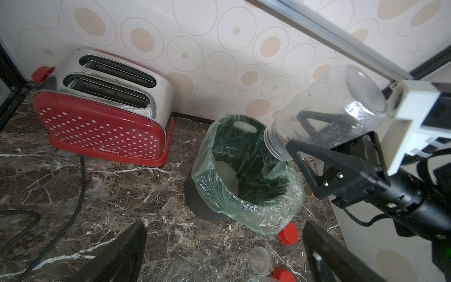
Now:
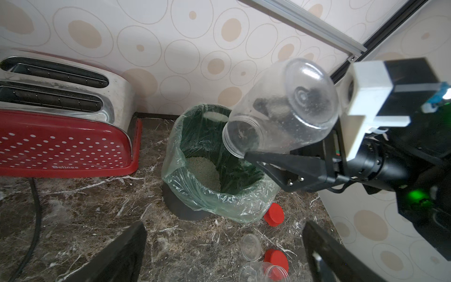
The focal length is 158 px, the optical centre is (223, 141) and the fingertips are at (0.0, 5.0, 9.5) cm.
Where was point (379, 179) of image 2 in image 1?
[415, 218]
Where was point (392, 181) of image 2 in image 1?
[429, 226]
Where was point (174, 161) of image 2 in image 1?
[205, 163]
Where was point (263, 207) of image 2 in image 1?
[282, 223]
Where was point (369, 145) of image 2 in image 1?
[410, 176]
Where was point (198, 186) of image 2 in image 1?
[224, 190]
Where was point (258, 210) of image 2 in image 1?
[277, 225]
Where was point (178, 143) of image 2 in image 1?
[210, 147]
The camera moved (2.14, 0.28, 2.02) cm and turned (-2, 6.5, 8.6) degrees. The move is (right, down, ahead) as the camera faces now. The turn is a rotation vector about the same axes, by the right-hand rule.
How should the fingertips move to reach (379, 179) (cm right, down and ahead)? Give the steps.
Match in image 1: (415, 218)
Lens distortion: small
Without the rotation = (415, 218) rotated by (2, -6.5, -8.6) degrees = (381, 178)
Disparity in x = 381 − 379 = 2 px, too small to triangulate
Depth by eye ≈ 19.0 cm
Right of the camera ≈ 18.9 cm
Down from the camera ≈ 4.3 cm
Offset = (right, down, depth) − fingertips = (18.9, 4.3, 19.0) − (0.0, 5.0, 9.5) = (18.9, -0.7, 9.5) cm
Would closing now pinch that exact spot? no
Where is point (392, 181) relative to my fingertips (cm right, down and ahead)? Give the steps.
Match in image 1: (429, 226)
Lens distortion: small
Without the rotation = (429, 226) rotated by (2, -6.5, -8.6) degrees = (393, 183)
Disparity in y = 183 − 181 = 2 px, too small to triangulate
Depth by eye ≈ 19.0 cm
Right of the camera ≈ 20.5 cm
Down from the camera ≈ 4.6 cm
Offset = (right, down, depth) − fingertips = (20.5, 4.6, 19.0) − (0.0, 5.0, 9.5) = (20.5, -0.4, 9.5) cm
Would closing now pinch that exact spot? no
